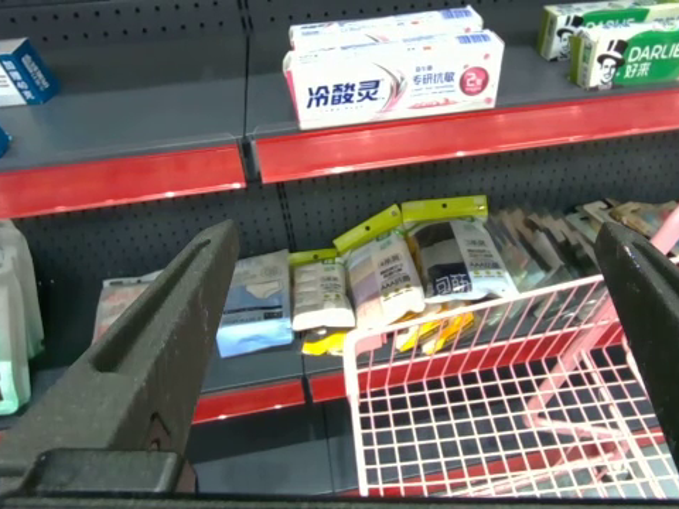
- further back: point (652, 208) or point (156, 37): Point (652, 208)
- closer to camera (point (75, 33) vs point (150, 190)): Point (150, 190)
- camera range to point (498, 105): 441 millimetres
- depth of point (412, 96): 419 millimetres
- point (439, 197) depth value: 878 millimetres
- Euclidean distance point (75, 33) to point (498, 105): 544 millimetres
